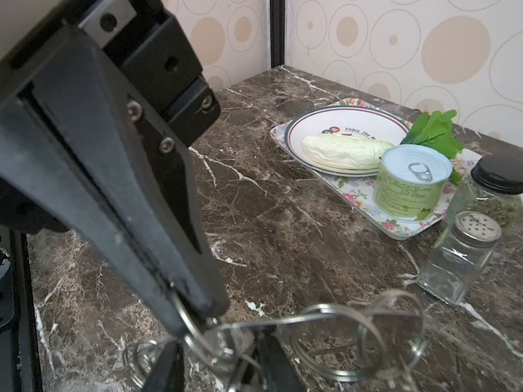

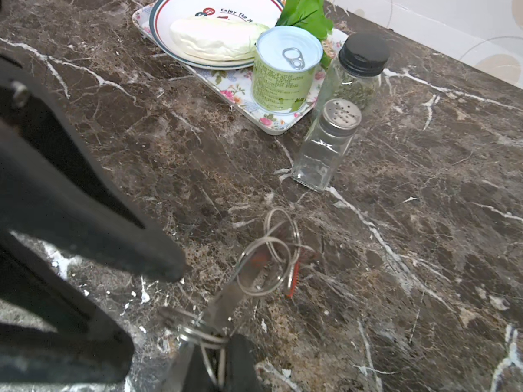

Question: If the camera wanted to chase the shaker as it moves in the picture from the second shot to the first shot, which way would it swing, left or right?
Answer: right

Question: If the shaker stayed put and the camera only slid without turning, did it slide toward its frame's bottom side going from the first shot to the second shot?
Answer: yes

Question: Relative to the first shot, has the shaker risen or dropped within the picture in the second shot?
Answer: risen

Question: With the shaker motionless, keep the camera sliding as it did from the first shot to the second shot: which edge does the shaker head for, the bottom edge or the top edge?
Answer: the top edge

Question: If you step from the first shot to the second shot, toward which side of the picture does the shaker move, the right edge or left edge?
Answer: left edge

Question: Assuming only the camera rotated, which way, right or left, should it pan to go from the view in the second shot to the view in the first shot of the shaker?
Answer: left

